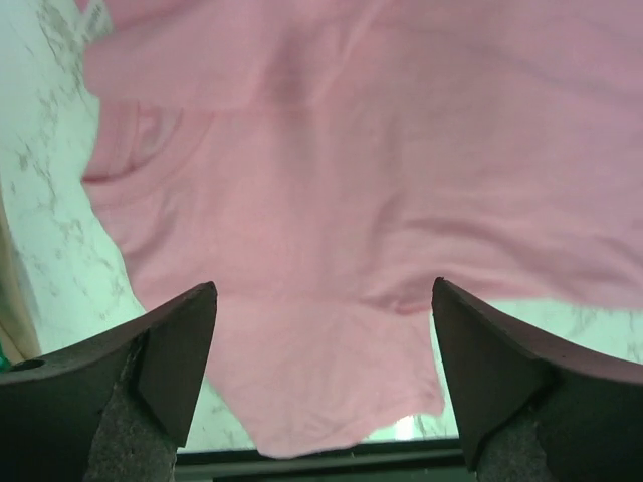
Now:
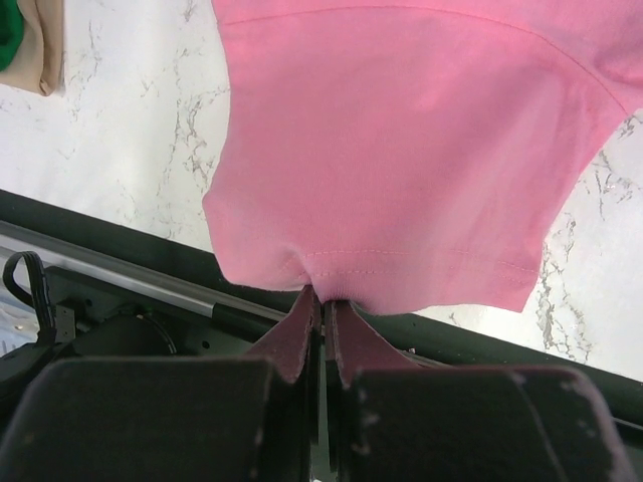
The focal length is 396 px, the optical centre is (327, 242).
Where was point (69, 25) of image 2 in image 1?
[45, 348]
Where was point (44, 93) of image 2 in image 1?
hidden
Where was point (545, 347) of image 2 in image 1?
[423, 436]
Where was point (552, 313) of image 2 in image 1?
[420, 420]
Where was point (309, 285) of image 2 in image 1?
on the gripper
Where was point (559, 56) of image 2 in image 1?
[379, 309]
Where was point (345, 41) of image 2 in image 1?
[257, 328]
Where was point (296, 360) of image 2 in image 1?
on the gripper
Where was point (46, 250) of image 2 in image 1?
out of view
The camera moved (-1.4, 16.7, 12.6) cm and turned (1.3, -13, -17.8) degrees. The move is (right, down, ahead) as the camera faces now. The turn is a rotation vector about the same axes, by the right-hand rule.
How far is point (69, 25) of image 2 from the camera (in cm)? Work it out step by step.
Match in image 1: (45, 348)
Lens distortion: small
Without the rotation = (45, 348) rotated by (-1.3, 13, 17.8) degrees = (145, 276)
Disparity in y = 276 − 25 = 251 px
Pixels from centre = 276 − 242 = 34 px
Depth = (focal length × move down − pixels from centre × move ahead) ÷ disparity = (396 × 16.7 − 34 × 12.6) ÷ 251 = (6613.2 − 428.4) ÷ 251 = 6184.8 ÷ 251 = 24.6 cm
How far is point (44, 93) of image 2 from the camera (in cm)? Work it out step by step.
Match in image 1: hidden, so can't triangulate
Depth by eye ≈ 24.7 cm
